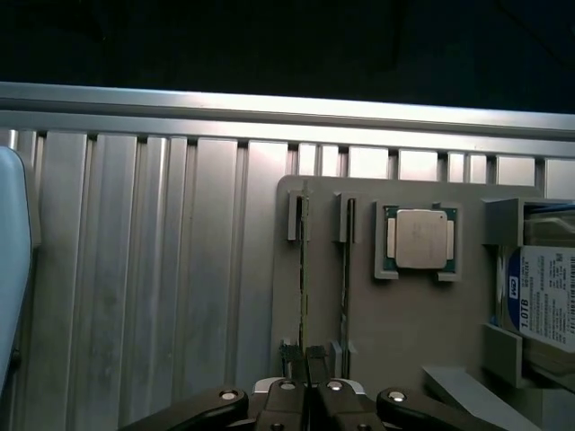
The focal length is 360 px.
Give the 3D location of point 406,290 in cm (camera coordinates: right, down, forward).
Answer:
(9.1, 5.4, 26.8)

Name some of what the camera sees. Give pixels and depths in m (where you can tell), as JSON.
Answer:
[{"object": "grey holder plate", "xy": [395, 314], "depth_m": 0.267}, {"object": "hard drive", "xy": [544, 297], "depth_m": 0.216}, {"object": "ram", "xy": [303, 270]}, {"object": "square silver processor", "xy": [421, 239], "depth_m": 0.256}]

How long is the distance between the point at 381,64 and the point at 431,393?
1.11m

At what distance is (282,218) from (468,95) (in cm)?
115.0

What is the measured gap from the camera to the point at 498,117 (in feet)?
0.93

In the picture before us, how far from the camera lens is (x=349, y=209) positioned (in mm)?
245

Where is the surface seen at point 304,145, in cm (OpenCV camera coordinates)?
(1.4, -5.8, 28.0)

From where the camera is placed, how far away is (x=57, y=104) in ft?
0.91

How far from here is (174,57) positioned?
1.13 m

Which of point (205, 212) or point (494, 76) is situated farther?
point (494, 76)

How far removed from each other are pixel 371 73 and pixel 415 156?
98.4 centimetres

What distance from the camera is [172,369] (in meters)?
0.27

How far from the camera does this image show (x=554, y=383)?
0.720 ft

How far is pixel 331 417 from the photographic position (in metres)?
0.08

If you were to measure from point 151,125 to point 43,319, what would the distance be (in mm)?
171

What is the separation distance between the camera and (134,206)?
0.28 m

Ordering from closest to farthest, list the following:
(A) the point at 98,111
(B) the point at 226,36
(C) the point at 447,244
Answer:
(C) the point at 447,244, (A) the point at 98,111, (B) the point at 226,36

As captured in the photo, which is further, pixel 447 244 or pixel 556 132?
pixel 556 132
